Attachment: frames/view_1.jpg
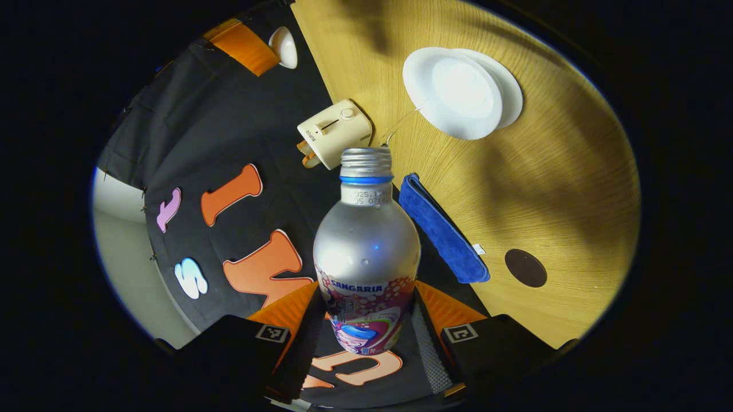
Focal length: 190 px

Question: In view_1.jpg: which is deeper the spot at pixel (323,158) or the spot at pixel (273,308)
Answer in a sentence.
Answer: It would be the spot at pixel (323,158).

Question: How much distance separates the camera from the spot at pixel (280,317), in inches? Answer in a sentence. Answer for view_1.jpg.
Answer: It's roughly 3.2 inches from the lens.

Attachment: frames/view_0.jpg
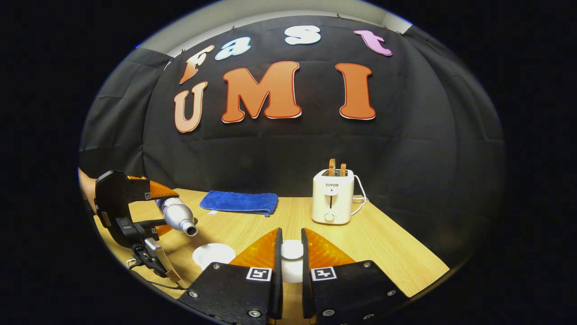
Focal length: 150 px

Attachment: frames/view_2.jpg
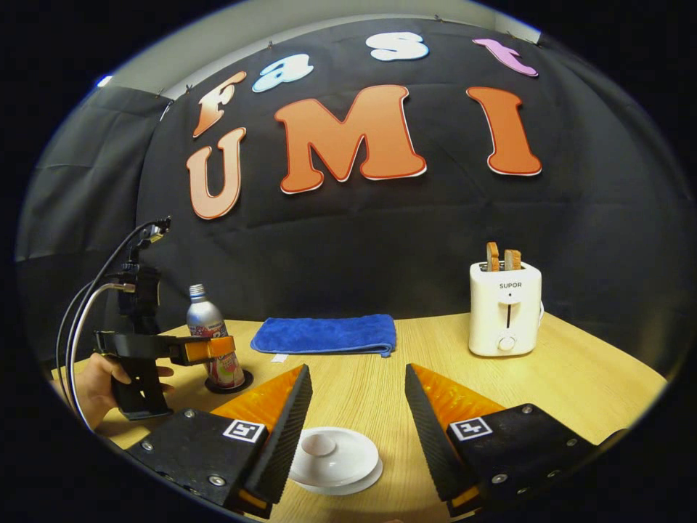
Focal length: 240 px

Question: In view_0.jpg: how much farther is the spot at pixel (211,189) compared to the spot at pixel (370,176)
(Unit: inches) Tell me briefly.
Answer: Around 5.8 inches, I think.

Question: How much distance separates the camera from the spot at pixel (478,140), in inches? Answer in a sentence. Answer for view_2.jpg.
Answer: The depth is 16.9 inches.

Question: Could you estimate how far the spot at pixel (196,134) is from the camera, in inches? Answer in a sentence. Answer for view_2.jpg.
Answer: The camera is 24.8 inches from the spot at pixel (196,134).

